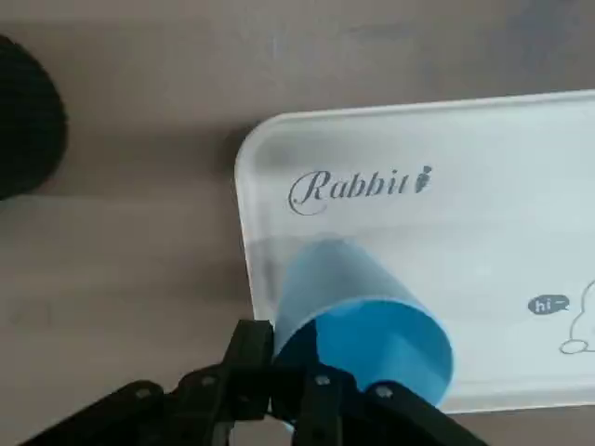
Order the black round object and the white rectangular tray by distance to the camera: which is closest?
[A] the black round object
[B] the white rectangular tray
A
